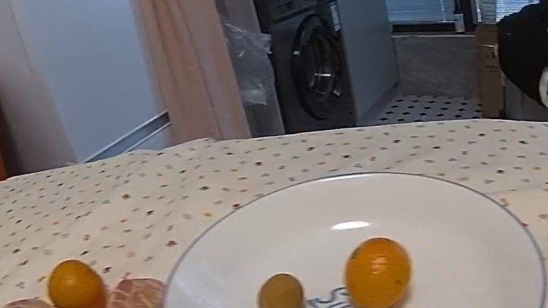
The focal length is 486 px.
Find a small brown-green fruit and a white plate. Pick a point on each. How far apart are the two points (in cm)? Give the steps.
Small brown-green fruit: at (281, 296), depth ≈ 26.4 cm
White plate: at (442, 209), depth ≈ 28.4 cm
Difference across the image ≈ 11.9 cm
Depth difference = 28.4 - 26.4 = 2.0 cm
Straight-line distance = √(difference across the image² + depth difference²) = √(11.9² + 2.0²) = 12.1 cm
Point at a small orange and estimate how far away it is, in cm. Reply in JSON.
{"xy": [377, 273], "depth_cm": 24.4}
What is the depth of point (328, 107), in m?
1.954
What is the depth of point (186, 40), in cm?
124.1
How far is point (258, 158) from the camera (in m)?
0.495
